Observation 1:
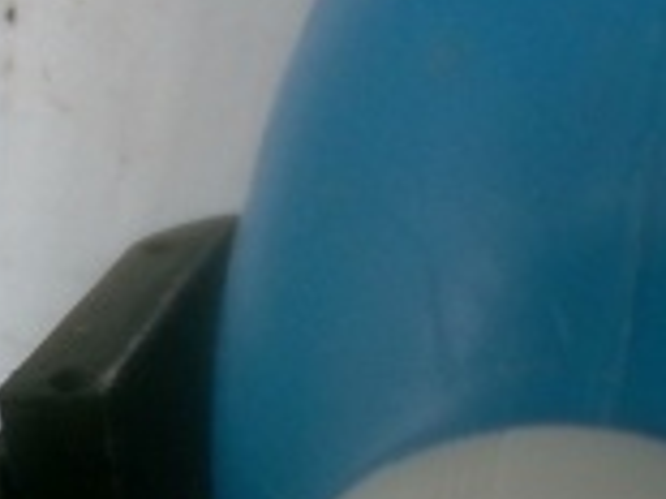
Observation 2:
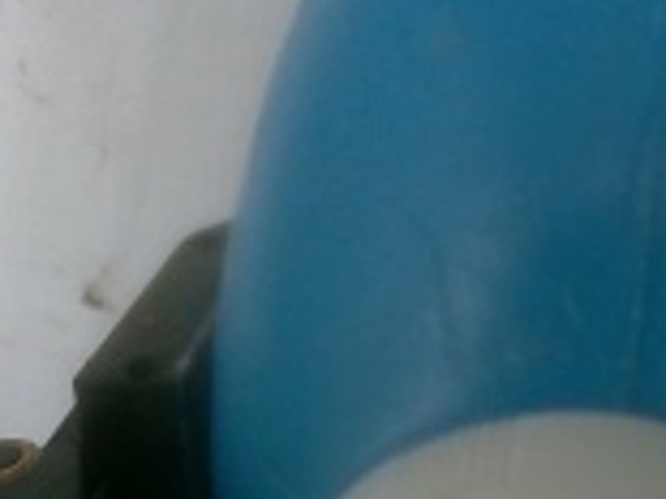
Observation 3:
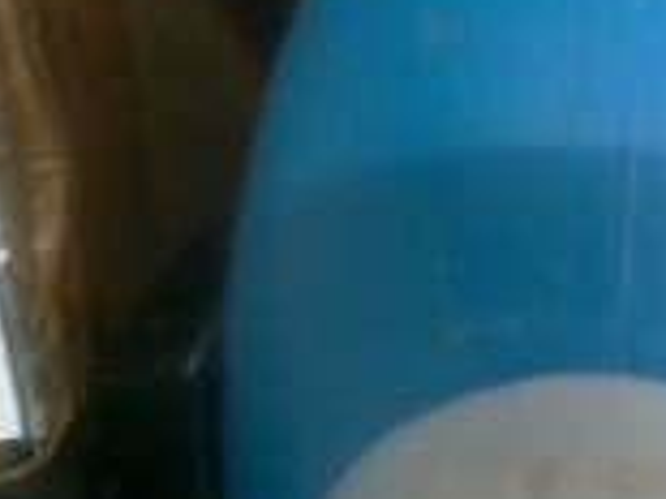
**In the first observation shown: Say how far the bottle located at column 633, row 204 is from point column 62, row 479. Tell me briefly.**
approx 50 millimetres

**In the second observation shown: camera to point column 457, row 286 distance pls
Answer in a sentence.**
It's roughly 67 millimetres from the lens.

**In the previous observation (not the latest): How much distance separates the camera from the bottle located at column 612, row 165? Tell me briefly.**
65 millimetres or so.

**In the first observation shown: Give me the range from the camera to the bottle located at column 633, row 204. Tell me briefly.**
Close to 66 millimetres.

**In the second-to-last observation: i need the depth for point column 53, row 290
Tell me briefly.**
Looks like 253 millimetres.

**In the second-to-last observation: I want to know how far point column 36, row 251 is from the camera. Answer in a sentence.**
I'd estimate 250 millimetres.

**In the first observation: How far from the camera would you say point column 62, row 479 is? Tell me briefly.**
Approximately 77 millimetres.

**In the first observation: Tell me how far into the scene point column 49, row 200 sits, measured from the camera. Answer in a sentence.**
That's 248 millimetres.

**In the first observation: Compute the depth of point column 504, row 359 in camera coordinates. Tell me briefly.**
Estimated at 66 millimetres.

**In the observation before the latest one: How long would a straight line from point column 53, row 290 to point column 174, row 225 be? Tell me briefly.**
40 millimetres

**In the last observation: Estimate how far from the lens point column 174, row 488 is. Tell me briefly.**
Close to 80 millimetres.

